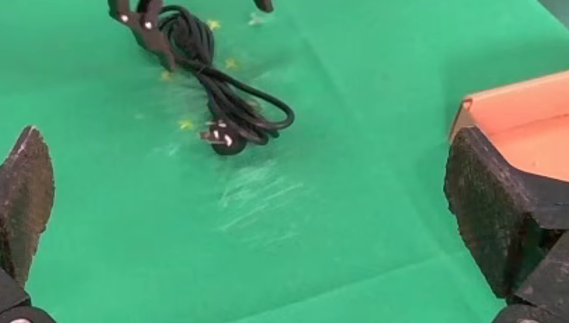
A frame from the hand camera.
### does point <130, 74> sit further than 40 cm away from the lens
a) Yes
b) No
a)

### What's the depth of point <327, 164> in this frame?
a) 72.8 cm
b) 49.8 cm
b)

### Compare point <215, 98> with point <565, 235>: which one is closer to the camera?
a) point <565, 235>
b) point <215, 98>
a)

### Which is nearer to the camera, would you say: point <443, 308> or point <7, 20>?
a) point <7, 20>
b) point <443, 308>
b)

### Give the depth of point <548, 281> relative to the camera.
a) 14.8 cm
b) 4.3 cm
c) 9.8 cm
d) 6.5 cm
c)

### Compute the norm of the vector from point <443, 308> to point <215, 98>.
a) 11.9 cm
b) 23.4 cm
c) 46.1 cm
b)

